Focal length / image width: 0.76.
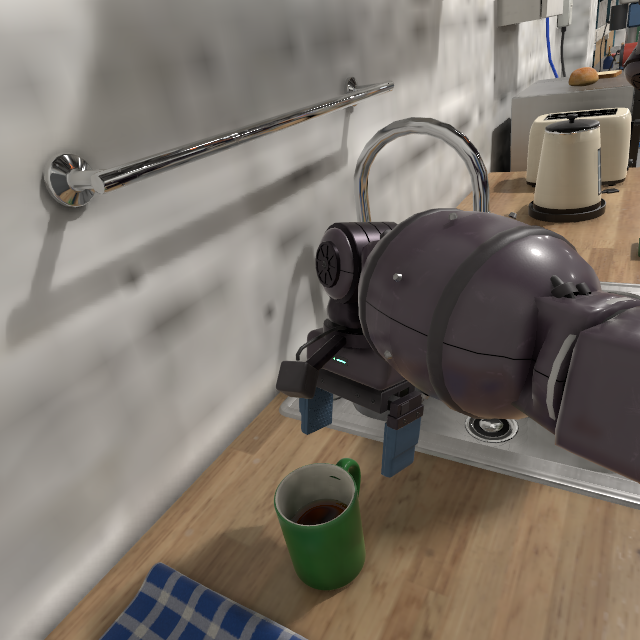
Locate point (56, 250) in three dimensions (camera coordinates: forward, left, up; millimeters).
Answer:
(453, 242, 64)

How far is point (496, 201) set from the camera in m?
1.464

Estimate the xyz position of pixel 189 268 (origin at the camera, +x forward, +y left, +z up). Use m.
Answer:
(0.596, 0.157, 0.062)

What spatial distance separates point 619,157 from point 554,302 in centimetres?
141.4

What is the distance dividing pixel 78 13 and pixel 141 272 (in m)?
0.244

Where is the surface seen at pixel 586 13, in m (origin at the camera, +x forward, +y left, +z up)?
(2.764, -1.491, 1.714)

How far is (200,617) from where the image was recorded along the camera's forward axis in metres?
0.470

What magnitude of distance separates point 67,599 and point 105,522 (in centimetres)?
7.8

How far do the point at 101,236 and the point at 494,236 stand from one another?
38.4 centimetres

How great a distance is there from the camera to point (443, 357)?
273 mm

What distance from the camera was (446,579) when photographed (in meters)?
0.475

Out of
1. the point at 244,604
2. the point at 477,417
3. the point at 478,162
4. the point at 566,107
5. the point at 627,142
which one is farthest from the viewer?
the point at 566,107

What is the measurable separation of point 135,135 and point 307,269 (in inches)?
14.52

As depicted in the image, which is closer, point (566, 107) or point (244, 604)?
point (244, 604)

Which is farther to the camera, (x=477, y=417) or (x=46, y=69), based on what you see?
(x=46, y=69)

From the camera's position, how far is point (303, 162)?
774 millimetres

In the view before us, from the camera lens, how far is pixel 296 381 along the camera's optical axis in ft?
1.210

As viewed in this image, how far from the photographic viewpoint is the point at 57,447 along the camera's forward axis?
0.477m

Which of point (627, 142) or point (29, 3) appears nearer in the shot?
point (29, 3)

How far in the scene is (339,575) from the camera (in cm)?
47.1

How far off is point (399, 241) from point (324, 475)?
28.7 centimetres

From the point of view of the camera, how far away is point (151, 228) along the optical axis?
54.1 cm

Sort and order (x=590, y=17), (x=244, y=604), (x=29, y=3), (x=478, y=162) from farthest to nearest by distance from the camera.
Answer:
(x=590, y=17) → (x=478, y=162) → (x=244, y=604) → (x=29, y=3)
